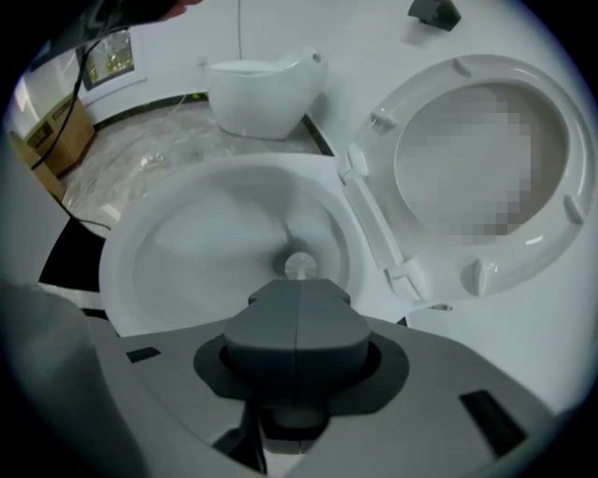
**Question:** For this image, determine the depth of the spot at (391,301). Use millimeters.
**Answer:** 213mm

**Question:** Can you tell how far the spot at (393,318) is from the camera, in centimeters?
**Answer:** 20.4cm

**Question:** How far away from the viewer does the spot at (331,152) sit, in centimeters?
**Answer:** 81.1cm

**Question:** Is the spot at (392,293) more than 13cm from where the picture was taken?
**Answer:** yes

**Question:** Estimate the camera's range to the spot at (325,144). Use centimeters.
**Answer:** 83.8cm

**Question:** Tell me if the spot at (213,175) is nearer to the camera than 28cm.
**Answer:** yes

